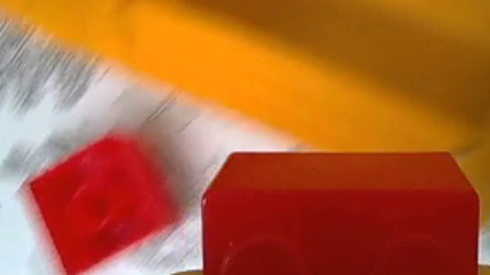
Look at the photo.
[request] Identify the direction, left or right, in which the studs-up red lego at 104,201 must move to be horizontally centred in the picture.
[reply] Right.
[request] In the robot's view, is the studs-up red lego at 104,201 narrower than 10 millimeters? Write 1 for yes and 0 for no.
[reply] 0
